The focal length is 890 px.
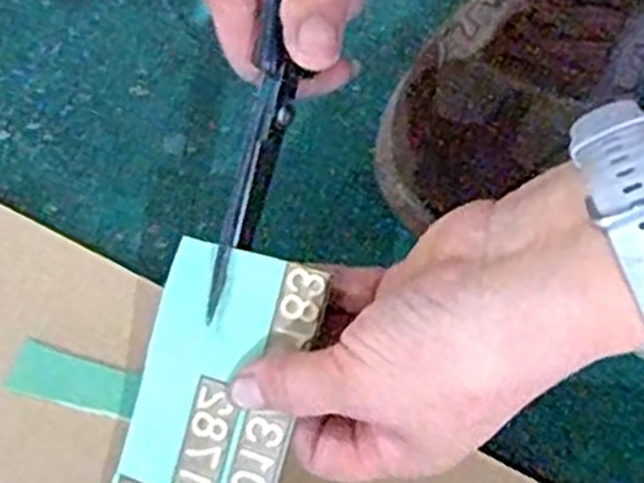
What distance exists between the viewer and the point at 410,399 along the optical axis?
253mm

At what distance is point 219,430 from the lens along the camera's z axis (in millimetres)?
307

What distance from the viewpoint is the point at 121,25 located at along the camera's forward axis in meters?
0.46

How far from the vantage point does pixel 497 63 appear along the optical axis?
40.1cm

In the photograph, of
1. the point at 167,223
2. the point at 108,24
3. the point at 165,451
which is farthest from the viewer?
the point at 108,24

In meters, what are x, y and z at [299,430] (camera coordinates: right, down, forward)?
(-0.008, 0.064, 0.306)

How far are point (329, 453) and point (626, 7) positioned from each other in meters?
0.23

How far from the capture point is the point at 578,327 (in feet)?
0.77

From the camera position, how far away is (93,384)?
0.35 metres

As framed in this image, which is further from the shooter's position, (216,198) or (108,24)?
(108,24)

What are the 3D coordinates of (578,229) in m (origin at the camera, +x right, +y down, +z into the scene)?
(0.067, -0.003, 0.237)

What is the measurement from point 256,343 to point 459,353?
0.09 meters

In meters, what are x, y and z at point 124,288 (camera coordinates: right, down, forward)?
(-0.084, 0.020, 0.377)

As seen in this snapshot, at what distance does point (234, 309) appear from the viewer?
1.007 ft

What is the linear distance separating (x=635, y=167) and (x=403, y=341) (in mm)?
76

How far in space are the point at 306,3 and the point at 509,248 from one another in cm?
9.7

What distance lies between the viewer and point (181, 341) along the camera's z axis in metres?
0.31

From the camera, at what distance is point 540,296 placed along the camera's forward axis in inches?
9.18

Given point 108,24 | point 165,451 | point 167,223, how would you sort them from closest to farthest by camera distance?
point 165,451 < point 167,223 < point 108,24

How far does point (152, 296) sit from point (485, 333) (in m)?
0.18

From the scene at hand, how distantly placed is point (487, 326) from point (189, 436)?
12.3 cm
